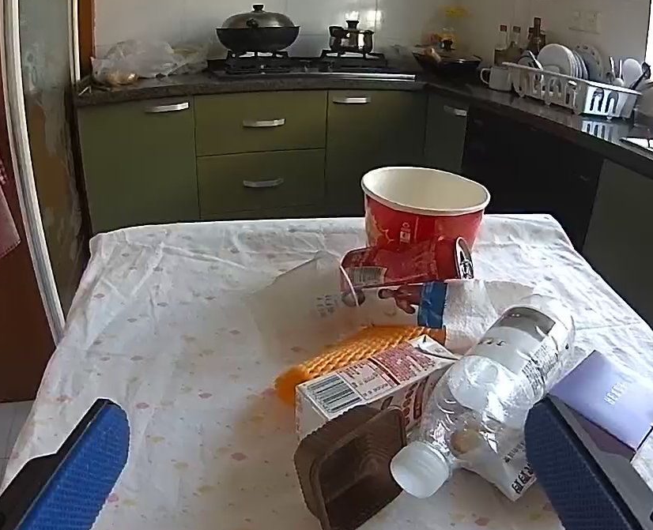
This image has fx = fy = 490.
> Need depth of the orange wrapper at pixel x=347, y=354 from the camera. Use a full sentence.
From where the picture was taken, the orange wrapper at pixel x=347, y=354 is about 34.7cm away.
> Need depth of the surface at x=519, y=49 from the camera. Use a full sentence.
From where the picture was taken, the surface at x=519, y=49 is about 170.2cm away.
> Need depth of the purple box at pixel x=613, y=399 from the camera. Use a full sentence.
From where the picture was taken, the purple box at pixel x=613, y=399 is about 28.0cm away.
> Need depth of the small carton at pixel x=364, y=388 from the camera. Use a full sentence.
From where the picture was taken, the small carton at pixel x=364, y=388 is about 29.8cm away.
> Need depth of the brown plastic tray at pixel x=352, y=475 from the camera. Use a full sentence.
From where the picture was taken, the brown plastic tray at pixel x=352, y=475 is about 24.9cm away.
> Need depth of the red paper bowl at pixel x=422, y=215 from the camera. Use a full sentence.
From where the picture was taken, the red paper bowl at pixel x=422, y=215 is about 43.1cm away.
